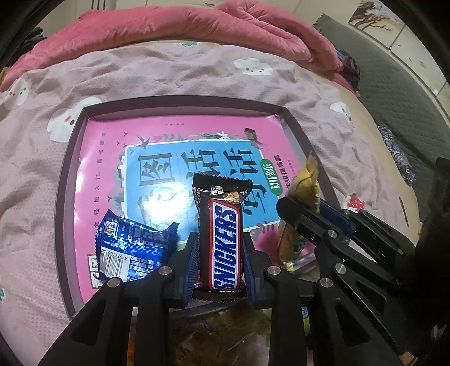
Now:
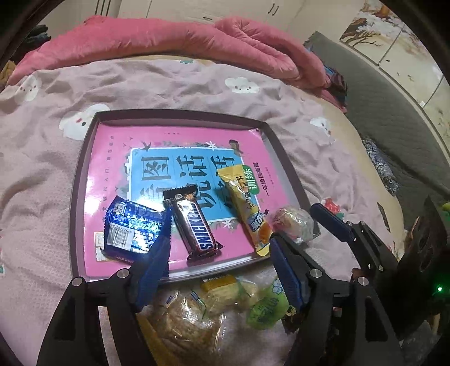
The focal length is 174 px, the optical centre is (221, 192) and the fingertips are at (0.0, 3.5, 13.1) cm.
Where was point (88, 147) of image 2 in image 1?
[75, 150]
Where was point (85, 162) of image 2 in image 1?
[71, 168]
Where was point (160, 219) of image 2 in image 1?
[161, 241]
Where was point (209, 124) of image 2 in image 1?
[219, 110]
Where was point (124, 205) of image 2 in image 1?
[116, 223]
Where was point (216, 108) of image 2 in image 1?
[226, 92]
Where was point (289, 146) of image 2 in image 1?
[312, 135]
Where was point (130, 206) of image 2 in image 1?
[124, 224]
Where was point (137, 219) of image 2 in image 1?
[133, 241]
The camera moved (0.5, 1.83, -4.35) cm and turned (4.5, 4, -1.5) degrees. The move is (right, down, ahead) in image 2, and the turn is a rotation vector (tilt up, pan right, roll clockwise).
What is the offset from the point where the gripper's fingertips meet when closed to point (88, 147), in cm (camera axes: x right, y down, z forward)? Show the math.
Match in image 1: (75, 150)
Lens distortion: too large to triangulate
Depth by eye: about 17.0 cm
Right of the camera: about -17.1 cm
Down from the camera: about -5.8 cm
Offset = (right, down, depth) - fingertips = (-17.1, -5.8, 17.0) - (0.0, 3.5, 13.1) = (-17.1, -9.3, 3.9) cm
If I closed now, would that point be between the fingertips? no
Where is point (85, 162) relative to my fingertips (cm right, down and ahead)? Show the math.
Match in image 1: (71, 168)
Lens distortion: too large to triangulate
Depth by eye: about 16.2 cm
Right of the camera: about -16.7 cm
Down from the camera: about -3.7 cm
Offset = (right, down, depth) - fingertips = (-16.7, -3.7, 16.2) - (0.0, 3.5, 13.1) = (-16.7, -7.2, 3.1) cm
If I closed now, would that point be between the fingertips? no
